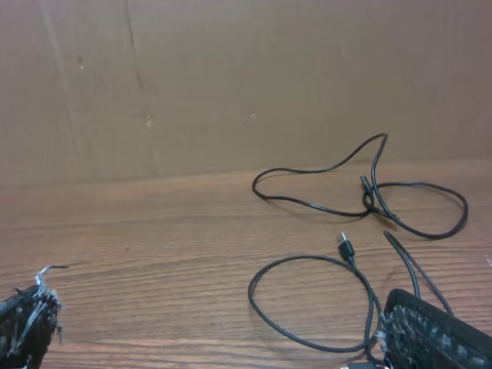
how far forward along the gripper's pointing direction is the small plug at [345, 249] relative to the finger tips 24 centimeters
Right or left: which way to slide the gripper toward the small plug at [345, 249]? right
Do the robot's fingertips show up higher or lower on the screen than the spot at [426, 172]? lower
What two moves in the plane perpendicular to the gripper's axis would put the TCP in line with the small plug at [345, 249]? right by 14 centimeters, down by 15 centimeters
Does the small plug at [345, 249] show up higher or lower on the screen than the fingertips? higher
